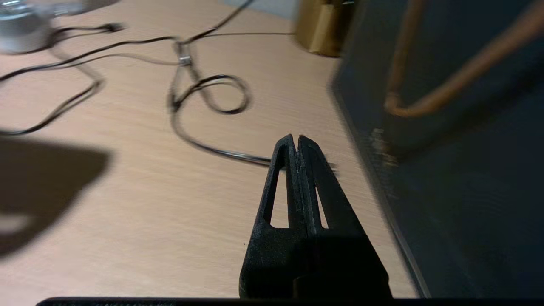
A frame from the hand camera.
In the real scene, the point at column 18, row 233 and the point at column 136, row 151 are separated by 10.7 cm, point to point.
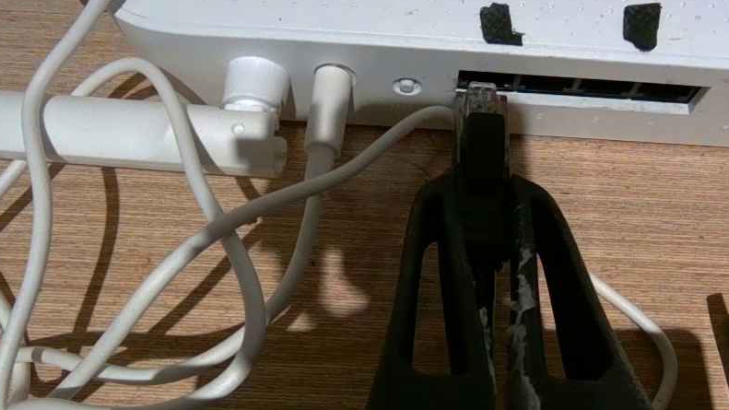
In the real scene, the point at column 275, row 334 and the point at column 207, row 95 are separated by 5.9 cm, point to point.
